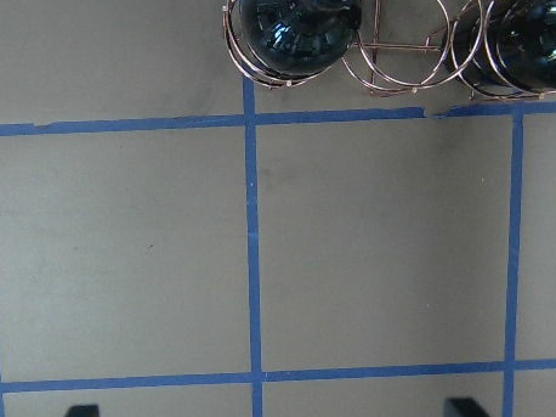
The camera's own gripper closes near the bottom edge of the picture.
<question>How far ahead along the tool axis is the bottle at [313, 37] from the TCP?
[A] 16.3 centimetres [B] 144.4 centimetres [C] 69.8 centimetres [D] 33.7 centimetres</question>
<answer>A</answer>
<question>How much should the claw move across and up or down to aim at the bottle at [313, 37]?
[A] left 3.6 centimetres; down 13.8 centimetres [B] right 3.6 centimetres; down 13.8 centimetres [C] left 3.6 centimetres; up 13.8 centimetres [D] right 3.6 centimetres; up 13.8 centimetres</question>
<answer>D</answer>
